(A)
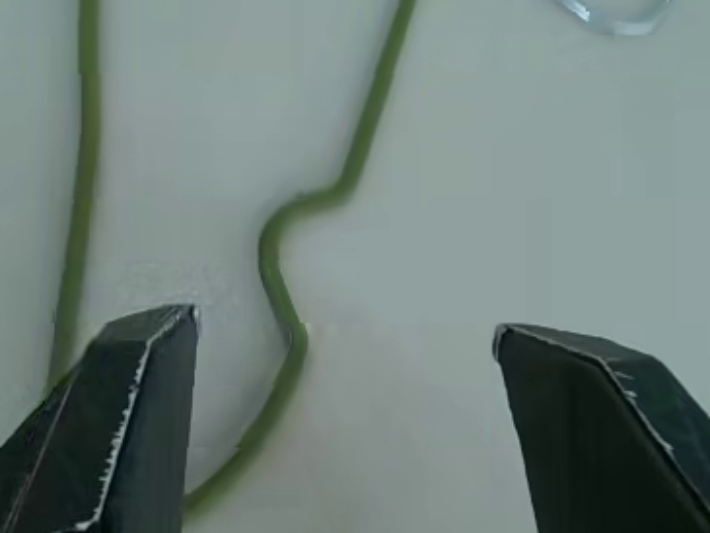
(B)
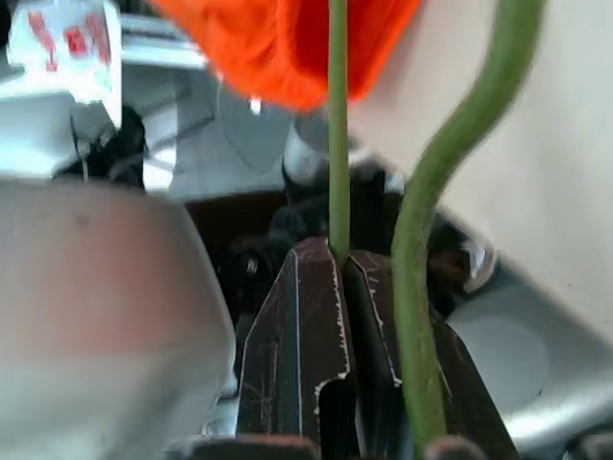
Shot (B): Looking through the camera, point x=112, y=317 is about 21 cm away.
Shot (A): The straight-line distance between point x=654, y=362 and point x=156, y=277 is 11 cm.
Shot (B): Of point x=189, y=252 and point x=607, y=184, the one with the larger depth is point x=189, y=252.
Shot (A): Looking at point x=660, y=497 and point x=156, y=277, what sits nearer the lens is point x=660, y=497.
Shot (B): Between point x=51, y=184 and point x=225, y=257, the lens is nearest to point x=51, y=184.
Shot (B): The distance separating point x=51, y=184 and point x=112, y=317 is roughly 9 cm.
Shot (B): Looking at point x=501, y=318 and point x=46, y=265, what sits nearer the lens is point x=46, y=265.
